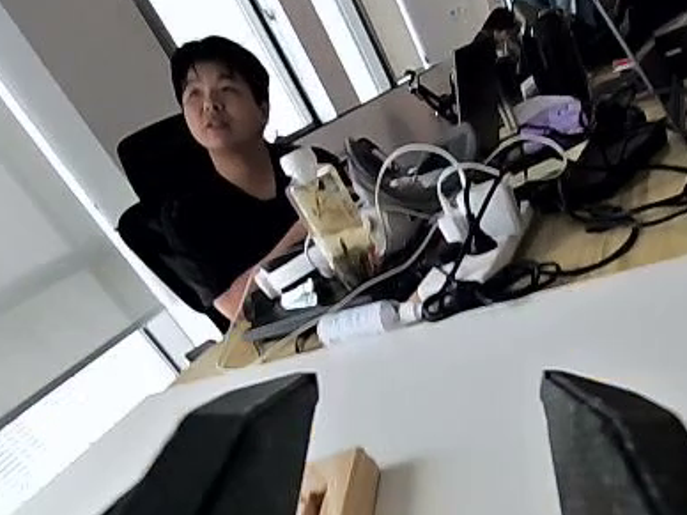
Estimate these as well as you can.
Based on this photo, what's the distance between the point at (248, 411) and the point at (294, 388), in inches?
0.7 inches
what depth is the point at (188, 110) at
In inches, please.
49.4 inches
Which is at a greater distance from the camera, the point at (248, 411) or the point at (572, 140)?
the point at (572, 140)
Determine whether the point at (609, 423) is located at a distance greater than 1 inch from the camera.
yes
